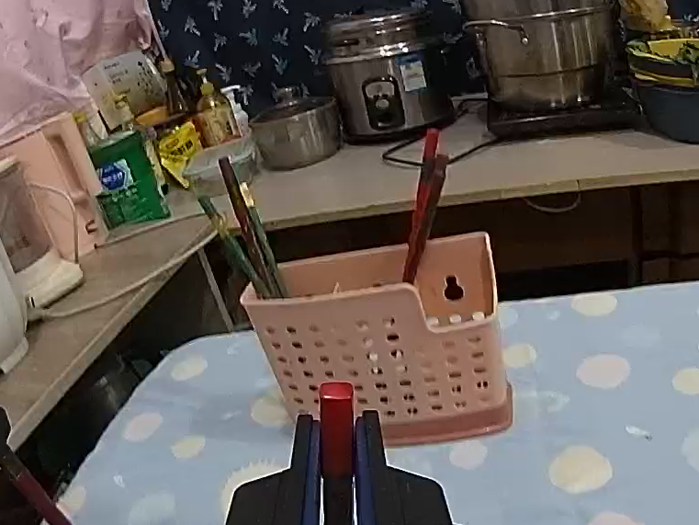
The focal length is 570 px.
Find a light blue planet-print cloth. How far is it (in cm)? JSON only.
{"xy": [670, 449], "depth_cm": 36.1}
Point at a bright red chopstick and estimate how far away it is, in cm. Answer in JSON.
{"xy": [338, 462], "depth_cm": 11.2}
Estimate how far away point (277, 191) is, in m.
1.040
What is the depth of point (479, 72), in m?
1.290
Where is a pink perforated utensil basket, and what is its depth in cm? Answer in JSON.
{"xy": [420, 358], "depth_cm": 41.5}
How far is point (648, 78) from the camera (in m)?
0.776
